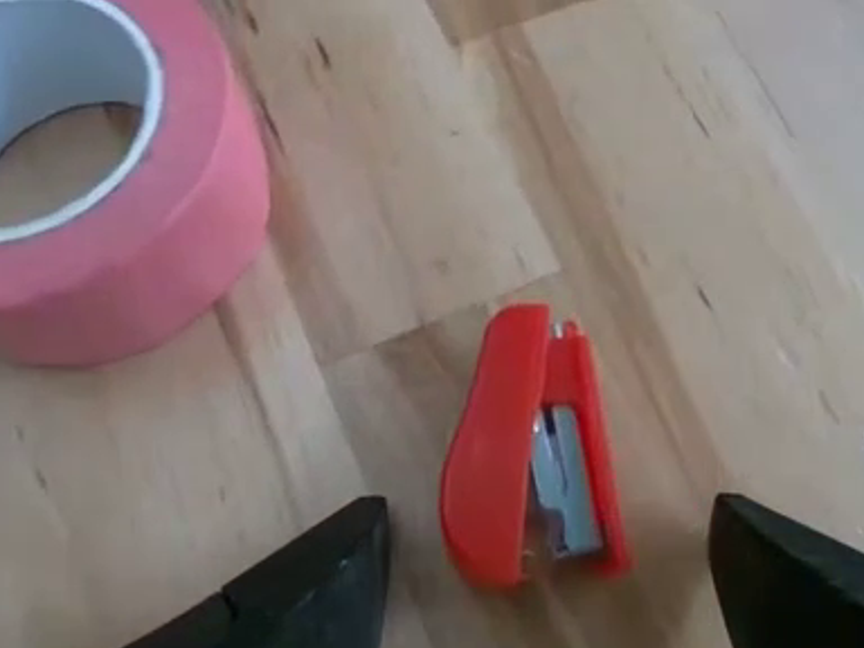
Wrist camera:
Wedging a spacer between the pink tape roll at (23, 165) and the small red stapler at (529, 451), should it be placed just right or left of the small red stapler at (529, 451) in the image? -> Left.
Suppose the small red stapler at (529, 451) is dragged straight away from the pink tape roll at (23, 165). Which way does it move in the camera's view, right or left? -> Right.
